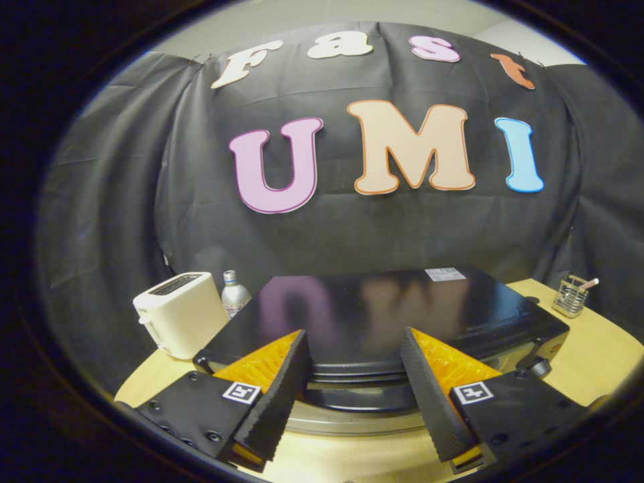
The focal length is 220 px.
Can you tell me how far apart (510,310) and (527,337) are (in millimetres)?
46

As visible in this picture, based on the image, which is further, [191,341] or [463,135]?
[463,135]

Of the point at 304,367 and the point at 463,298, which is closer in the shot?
the point at 304,367

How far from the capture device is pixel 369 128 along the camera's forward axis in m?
0.500

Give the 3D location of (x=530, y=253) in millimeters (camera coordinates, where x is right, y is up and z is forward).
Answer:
(672, -39, 477)

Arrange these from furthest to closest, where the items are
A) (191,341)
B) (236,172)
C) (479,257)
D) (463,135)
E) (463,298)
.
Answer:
(236,172) → (479,257) → (463,135) → (191,341) → (463,298)

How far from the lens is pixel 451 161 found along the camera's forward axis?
0.482 metres

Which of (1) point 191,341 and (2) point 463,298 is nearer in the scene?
(2) point 463,298

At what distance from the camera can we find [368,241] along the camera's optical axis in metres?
0.580

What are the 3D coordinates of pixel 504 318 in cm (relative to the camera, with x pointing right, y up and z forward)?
(16.0, -8.0, 13.5)

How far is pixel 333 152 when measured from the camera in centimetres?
54.1

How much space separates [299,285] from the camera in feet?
0.929

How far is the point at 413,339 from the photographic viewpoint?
0.377 feet

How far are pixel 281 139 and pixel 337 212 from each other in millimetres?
297

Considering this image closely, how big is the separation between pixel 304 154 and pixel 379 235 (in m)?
0.325

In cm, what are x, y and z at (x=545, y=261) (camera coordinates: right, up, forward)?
(77.8, -7.4, 46.8)

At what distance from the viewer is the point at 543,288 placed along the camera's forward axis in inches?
15.69

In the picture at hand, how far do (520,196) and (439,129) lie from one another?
34.5 centimetres

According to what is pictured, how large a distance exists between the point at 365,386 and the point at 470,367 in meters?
0.071

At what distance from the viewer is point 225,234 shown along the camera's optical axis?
0.645 meters

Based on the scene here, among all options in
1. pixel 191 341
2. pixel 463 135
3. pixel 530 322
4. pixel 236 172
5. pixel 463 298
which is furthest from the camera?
pixel 236 172

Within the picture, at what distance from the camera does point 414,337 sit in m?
0.119

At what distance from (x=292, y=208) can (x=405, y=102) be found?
475 mm
